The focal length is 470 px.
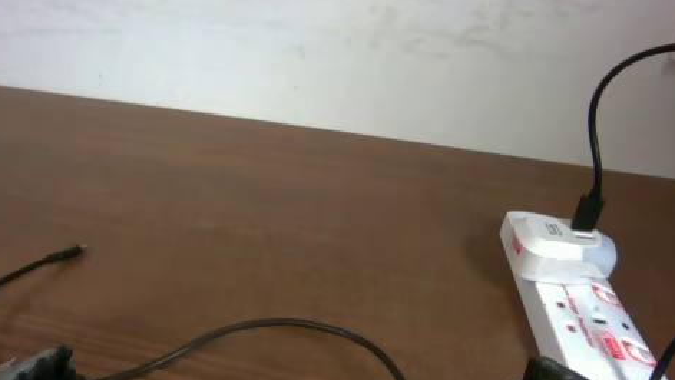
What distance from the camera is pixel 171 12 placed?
1.841 ft

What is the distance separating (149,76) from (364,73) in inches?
11.10

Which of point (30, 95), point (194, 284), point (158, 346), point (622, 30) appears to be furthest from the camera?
point (30, 95)

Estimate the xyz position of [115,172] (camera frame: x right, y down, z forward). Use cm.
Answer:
(-22.7, -1.8, 46.0)

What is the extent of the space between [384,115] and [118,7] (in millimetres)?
360

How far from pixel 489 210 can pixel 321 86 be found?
0.256 metres

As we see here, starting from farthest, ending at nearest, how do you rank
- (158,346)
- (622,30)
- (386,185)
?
(622,30), (386,185), (158,346)

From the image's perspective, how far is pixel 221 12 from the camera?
558 mm

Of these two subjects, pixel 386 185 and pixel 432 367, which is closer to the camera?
pixel 432 367

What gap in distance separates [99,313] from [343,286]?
0.175 metres

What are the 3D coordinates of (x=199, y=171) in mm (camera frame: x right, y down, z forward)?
(-146, -20, 486)

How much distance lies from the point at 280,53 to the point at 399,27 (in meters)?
0.146

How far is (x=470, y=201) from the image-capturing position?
1.658 ft

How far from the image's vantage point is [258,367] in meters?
0.281

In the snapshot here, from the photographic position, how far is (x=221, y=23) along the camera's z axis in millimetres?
565

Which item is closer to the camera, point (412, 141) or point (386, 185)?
point (386, 185)

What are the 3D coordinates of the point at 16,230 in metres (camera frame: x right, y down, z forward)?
(-0.264, 0.033, 0.360)

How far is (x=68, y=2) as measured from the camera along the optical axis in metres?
0.562

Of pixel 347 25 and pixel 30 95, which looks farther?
pixel 30 95

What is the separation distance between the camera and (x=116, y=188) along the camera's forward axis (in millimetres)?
434

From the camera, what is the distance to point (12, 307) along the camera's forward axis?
0.955 feet

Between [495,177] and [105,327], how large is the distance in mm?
445

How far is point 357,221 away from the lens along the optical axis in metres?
0.442
